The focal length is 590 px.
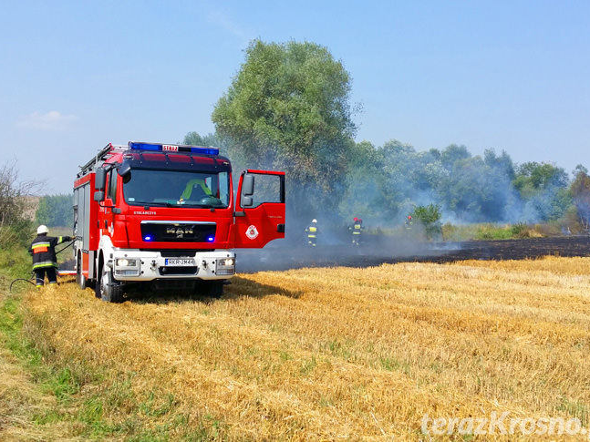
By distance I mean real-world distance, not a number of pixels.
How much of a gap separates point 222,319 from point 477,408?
499cm

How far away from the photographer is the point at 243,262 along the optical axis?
23920 mm

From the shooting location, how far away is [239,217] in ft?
38.8

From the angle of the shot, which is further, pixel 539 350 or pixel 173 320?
pixel 173 320

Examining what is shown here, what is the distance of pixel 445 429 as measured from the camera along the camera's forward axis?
4698 mm

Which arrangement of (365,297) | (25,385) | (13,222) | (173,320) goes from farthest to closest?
(13,222)
(365,297)
(173,320)
(25,385)

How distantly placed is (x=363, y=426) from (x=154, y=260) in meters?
6.88

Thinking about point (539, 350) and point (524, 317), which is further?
point (524, 317)

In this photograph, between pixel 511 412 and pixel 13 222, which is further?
pixel 13 222

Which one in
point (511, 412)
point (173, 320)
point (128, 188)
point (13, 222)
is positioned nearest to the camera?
point (511, 412)

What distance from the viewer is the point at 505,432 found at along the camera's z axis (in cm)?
462

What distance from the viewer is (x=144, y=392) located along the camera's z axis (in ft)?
18.4

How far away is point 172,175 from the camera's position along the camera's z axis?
440 inches

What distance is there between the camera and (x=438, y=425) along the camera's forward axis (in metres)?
4.77

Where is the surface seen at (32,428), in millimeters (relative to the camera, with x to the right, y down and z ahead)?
(-2164, 1712, 4857)

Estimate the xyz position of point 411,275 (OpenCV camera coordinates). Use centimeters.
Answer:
(358, 168, 1832)

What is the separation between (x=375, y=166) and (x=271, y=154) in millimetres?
39838

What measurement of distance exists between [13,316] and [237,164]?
2847 cm

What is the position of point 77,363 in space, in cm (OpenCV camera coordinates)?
(-241, 158, 655)

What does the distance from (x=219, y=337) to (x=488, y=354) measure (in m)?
3.46

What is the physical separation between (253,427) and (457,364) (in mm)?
3139

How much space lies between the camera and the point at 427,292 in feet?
46.5

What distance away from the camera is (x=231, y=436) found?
459 cm
